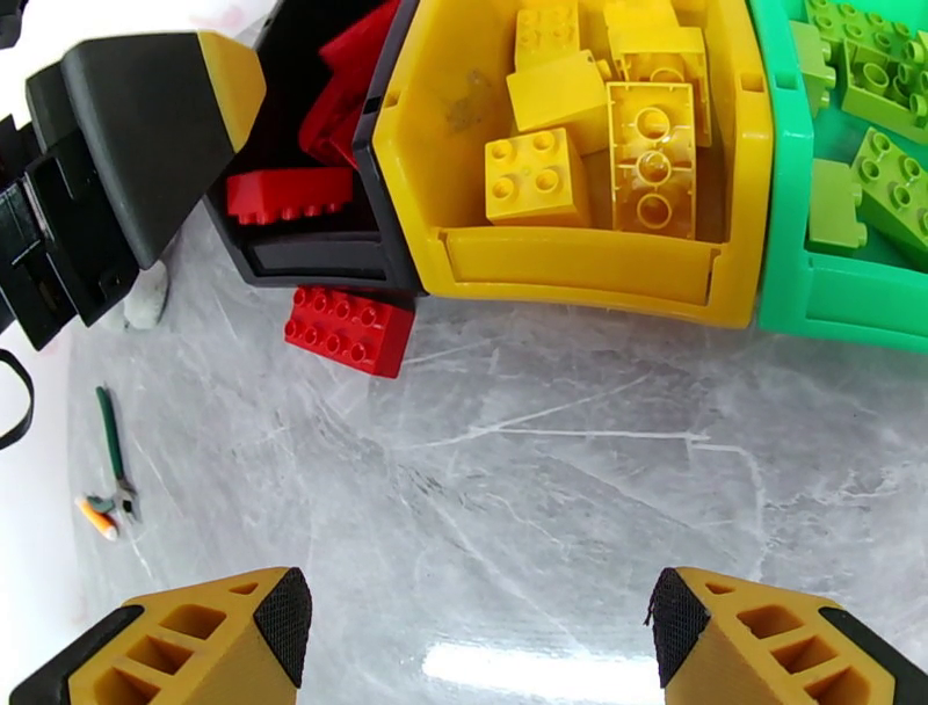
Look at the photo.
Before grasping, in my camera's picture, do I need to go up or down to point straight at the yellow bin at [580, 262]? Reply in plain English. Direction: up.
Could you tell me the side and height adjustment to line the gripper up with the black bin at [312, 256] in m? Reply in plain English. Jog 0.075 meters left and 0.029 meters up.
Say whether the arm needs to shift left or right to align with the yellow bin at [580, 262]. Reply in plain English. Right, I think.
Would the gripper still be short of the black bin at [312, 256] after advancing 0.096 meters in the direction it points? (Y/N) Y
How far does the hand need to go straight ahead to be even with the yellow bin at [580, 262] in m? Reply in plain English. Around 0.091 meters to go.
